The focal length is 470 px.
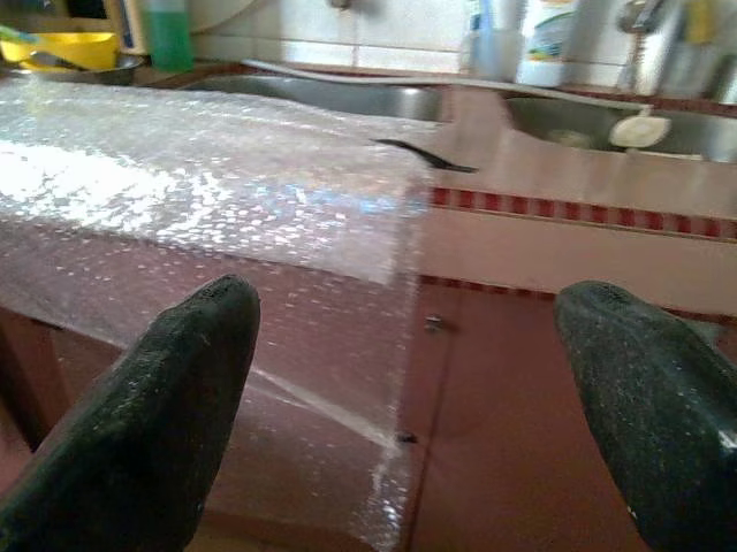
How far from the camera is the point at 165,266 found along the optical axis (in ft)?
1.309

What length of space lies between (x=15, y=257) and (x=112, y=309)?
0.324ft

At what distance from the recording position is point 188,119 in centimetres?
41.6

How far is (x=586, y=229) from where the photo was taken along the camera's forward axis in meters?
0.342

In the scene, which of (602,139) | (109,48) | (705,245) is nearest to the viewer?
(705,245)

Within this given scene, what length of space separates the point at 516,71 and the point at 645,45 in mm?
193

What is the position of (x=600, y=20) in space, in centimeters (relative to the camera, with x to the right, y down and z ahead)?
(37.8, -40.9, 75.5)

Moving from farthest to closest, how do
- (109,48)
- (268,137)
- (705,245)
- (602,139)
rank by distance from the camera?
(602,139), (109,48), (268,137), (705,245)

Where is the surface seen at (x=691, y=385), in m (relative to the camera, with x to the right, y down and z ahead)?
(0.044, 0.016, 0.063)

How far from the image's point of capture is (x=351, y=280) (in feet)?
1.184

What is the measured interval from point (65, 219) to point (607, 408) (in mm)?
425

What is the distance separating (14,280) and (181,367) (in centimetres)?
52.7

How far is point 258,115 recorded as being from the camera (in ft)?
1.414

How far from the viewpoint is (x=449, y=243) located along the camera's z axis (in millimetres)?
364

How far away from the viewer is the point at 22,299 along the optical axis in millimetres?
496

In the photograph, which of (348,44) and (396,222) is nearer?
(396,222)

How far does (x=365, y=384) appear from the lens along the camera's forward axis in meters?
0.431

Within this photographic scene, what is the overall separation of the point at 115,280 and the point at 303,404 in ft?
0.717

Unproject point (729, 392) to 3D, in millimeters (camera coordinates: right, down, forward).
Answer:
(47, 16, 61)

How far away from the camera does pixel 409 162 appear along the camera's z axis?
0.368 meters

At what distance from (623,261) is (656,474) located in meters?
0.322

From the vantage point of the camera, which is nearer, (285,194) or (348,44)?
(285,194)

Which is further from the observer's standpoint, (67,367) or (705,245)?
(67,367)
